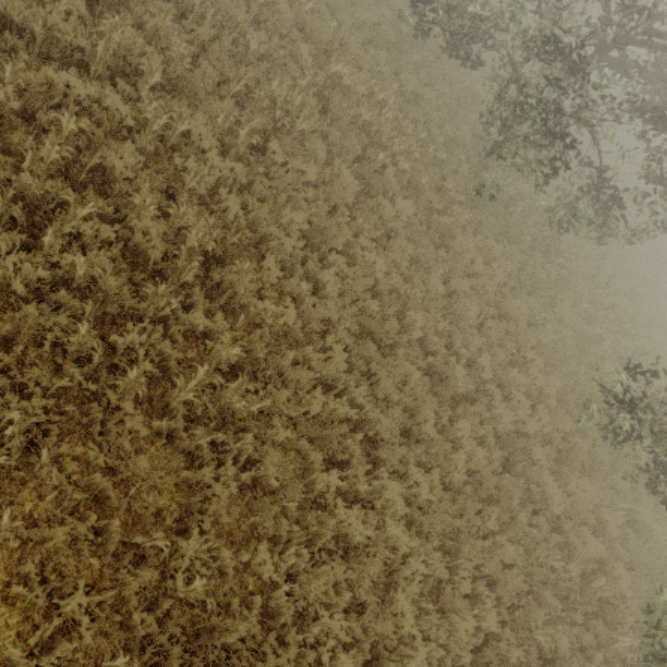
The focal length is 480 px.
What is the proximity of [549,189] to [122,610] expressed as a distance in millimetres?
21562

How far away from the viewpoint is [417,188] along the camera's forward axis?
40.9 ft

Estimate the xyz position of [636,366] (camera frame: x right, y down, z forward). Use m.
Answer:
(6.56, 0.72, 10.63)

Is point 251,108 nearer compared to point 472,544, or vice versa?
point 472,544

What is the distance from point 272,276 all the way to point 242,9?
6.34 m

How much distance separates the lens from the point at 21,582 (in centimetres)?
416

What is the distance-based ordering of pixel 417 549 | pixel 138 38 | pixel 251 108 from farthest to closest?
pixel 251 108 → pixel 138 38 → pixel 417 549

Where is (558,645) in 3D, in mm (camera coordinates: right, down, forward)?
(3806, 5295, 8231)

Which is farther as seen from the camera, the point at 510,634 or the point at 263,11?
the point at 263,11

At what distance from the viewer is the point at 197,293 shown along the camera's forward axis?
639 centimetres

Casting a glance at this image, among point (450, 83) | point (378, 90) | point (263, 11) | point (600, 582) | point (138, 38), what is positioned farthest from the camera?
point (450, 83)

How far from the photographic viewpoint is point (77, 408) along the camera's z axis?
507 centimetres

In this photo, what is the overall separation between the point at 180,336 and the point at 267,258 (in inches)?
82.3

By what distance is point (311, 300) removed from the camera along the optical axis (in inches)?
309

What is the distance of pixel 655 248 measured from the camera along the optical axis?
34.7m

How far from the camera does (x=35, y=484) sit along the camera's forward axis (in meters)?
4.43

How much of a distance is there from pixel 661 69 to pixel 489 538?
15.4m

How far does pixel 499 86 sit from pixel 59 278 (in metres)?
13.1

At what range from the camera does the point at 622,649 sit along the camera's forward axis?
9.06m

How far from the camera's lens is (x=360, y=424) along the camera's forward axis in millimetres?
7768

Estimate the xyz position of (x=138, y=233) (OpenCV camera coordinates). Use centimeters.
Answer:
(-253, -130, 614)

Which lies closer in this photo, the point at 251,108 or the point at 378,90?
the point at 251,108

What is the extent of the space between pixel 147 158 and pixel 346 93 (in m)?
6.93
